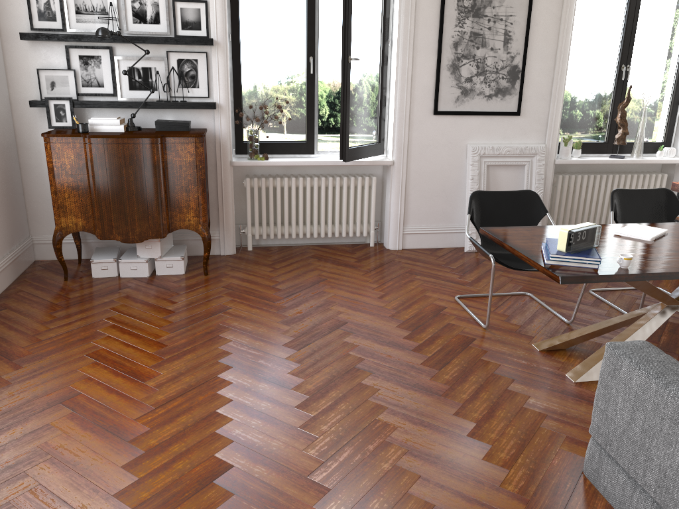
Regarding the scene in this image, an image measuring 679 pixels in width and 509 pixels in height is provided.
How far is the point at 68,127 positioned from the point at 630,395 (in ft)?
15.2

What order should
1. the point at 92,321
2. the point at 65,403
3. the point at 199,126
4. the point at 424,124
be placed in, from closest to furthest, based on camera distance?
1. the point at 65,403
2. the point at 92,321
3. the point at 199,126
4. the point at 424,124

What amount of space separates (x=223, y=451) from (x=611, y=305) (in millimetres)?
3300

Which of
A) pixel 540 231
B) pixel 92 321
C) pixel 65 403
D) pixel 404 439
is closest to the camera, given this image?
pixel 404 439

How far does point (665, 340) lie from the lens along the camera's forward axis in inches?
158

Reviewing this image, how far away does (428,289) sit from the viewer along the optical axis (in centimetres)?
488

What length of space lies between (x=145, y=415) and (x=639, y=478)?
89.7 inches

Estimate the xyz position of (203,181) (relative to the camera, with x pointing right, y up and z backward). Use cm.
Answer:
(-112, 71, -486)

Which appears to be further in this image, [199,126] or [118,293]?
[199,126]

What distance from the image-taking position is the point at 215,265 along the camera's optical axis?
5386 millimetres

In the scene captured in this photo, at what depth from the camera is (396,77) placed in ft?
18.0

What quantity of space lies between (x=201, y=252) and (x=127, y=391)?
2.56m

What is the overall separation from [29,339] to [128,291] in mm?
977

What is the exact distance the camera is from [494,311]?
4449mm

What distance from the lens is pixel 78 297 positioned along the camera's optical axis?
4550 mm

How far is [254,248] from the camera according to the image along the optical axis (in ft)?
19.5

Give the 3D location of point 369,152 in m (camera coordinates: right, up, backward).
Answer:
(0.28, 1.11, -5.67)

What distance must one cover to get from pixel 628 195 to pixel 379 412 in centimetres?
294

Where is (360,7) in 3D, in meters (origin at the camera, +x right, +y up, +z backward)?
(0.18, 2.26, -5.12)

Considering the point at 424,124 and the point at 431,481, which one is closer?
the point at 431,481

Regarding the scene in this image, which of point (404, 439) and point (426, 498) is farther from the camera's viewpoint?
point (404, 439)

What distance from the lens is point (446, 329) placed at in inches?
163

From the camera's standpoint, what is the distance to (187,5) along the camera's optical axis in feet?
16.3
